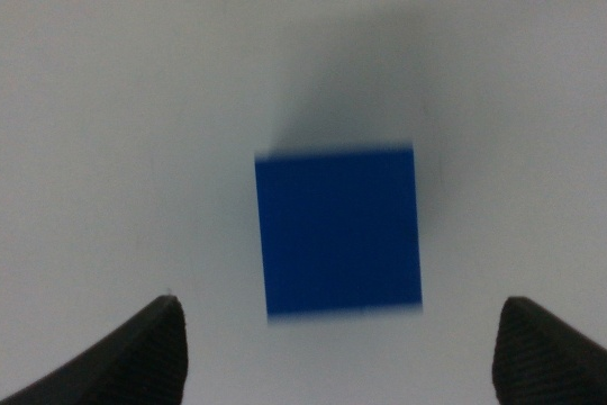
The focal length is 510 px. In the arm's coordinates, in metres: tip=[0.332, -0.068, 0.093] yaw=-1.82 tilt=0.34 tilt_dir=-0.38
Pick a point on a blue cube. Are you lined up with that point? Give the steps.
Blue cube: at (336, 197)
Spot straight below the gripper: (326, 310)
Offset right in the picture ≈ 0.004 m
Offset up in the picture ≈ 0.034 m
Picture right, in the arm's axes = (cos(yaw), sin(yaw)) = (cos(-1.82), sin(-1.82)) = (-0.247, -0.969)
Picture up, in the arm's axes = (-sin(yaw), cos(yaw)) = (0.969, -0.247)
Move = offset right · picture right + offset up · picture up = 0.004 · (-0.247, -0.969) + 0.034 · (0.969, -0.247) = (0.032, -0.012) m
Goal = tip + move = (0.332, -0.068) + (0.032, -0.012) = (0.364, -0.080) m
Length of the move = √(0.032² + (-0.012)²) = 0.034 m
Lined up (within 0.02 m)? 0.034 ≥ 0.02, so no
